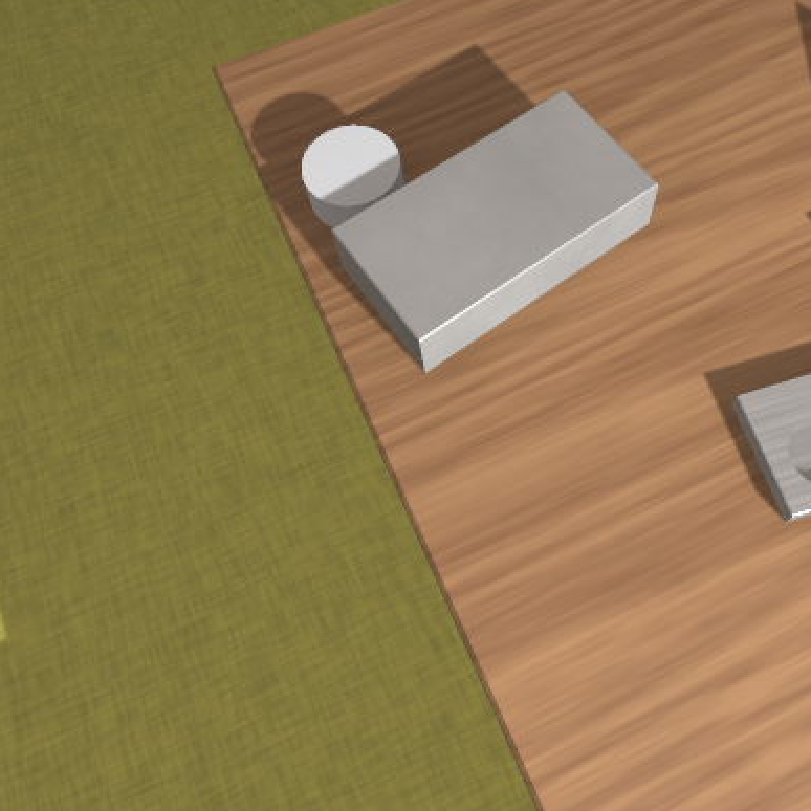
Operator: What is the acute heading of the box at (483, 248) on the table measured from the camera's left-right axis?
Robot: 34°
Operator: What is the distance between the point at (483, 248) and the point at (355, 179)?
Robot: 79 millimeters
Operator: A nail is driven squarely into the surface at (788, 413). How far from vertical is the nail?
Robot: 1°
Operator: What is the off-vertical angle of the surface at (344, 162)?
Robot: 90°
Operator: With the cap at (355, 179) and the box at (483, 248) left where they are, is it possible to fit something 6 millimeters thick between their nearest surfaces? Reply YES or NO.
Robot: YES
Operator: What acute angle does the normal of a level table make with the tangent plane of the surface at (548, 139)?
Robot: 90°
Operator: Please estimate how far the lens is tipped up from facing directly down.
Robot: 22°
